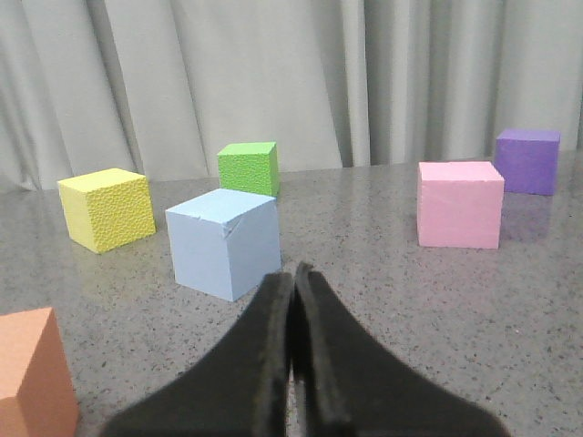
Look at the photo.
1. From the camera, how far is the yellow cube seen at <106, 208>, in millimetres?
409 mm.
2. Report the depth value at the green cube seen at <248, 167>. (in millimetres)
507 mm.
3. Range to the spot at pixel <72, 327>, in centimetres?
30.2 cm.
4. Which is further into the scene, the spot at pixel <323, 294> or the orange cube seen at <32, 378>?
The orange cube seen at <32, 378>.
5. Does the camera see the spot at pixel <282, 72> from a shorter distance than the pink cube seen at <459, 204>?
No.
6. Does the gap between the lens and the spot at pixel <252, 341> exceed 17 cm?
No.
